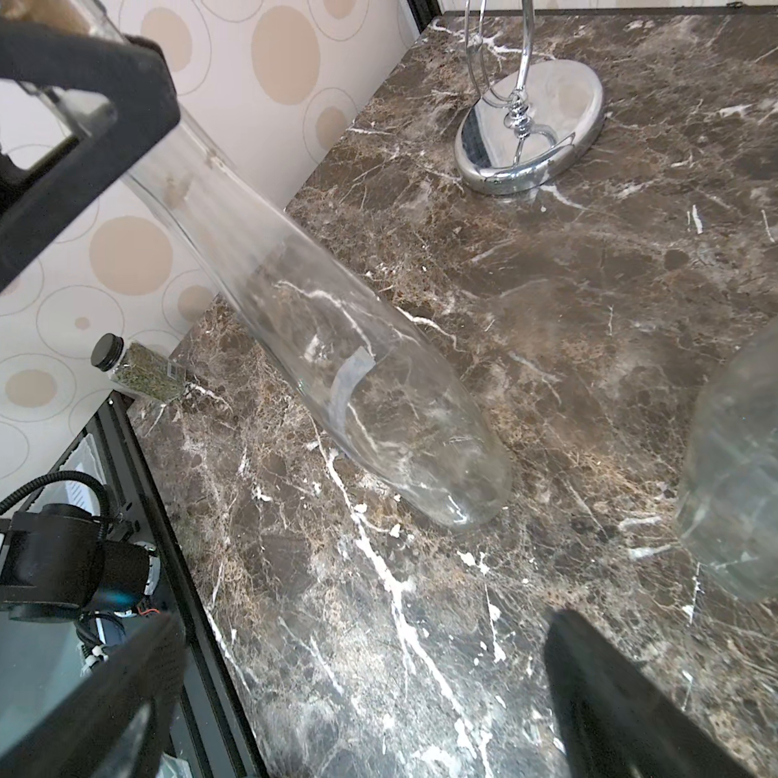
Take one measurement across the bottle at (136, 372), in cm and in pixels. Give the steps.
True size: about 5.9 cm
Opposite edges: (125, 391), (150, 349)
Size in pixels = sqrt((150 - 125)^2 + (391 - 349)^2) = 49 px
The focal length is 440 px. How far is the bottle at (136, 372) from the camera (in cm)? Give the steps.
Depth = focal length * true size / size in pixels = 440 * 5.9 / 49 = 53.0 cm
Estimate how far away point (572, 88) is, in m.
0.414
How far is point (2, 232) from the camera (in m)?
0.106
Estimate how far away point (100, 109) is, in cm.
11.0
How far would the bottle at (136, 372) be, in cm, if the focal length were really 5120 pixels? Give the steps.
Depth = focal length * true size / size in pixels = 5120 * 5.9 / 49 = 616.5 cm
